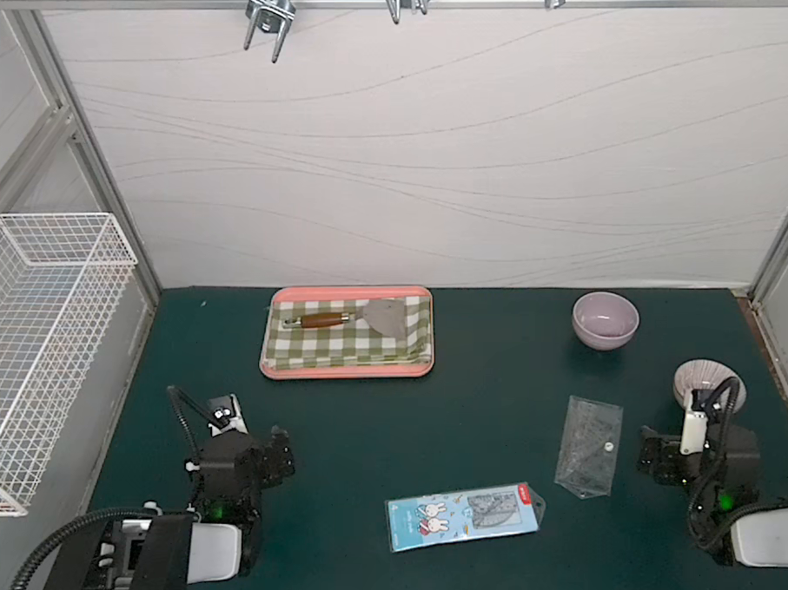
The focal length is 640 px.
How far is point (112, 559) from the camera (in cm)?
52.3
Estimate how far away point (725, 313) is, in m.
1.233
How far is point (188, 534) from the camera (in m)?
0.515
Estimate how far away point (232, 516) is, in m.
0.747
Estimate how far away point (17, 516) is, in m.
0.597
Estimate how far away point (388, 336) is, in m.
1.155
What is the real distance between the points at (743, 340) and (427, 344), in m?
0.590
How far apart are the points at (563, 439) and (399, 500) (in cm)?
28.6
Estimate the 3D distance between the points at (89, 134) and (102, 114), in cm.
4.0
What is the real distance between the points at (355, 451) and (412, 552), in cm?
23.2
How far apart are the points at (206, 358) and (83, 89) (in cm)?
45.6
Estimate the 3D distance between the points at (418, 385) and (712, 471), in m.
0.514
